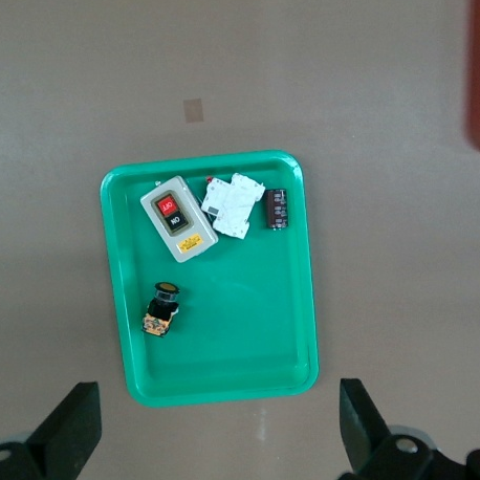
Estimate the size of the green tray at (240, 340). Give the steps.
Actual span ≈ 33.1 cm
Edges: (198, 157), (223, 400)
Span in pixels = sqrt((223 - 198)^2 + (400 - 157)^2) = 244 px
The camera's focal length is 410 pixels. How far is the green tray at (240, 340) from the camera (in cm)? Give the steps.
Depth = focal length * actual span / span in pixels = 410 * 33.1 / 244 = 55.6 cm
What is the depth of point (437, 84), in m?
0.53
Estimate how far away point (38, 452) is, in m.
0.11
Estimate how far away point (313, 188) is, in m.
0.55
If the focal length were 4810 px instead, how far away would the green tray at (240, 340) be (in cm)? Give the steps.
Depth = focal length * actual span / span in pixels = 4810 * 33.1 / 244 = 652.5 cm
